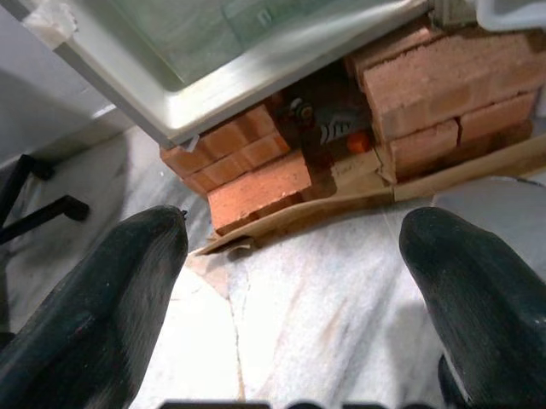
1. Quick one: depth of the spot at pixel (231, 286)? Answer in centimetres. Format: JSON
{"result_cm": 66.7}
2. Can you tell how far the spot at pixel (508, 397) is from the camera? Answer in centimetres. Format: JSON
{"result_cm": 6.2}
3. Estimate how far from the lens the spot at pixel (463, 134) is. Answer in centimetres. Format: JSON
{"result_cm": 49.8}
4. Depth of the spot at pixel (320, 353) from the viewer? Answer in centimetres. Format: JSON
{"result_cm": 55.1}
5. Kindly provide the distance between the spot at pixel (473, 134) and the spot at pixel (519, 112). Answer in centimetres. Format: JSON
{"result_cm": 6.2}
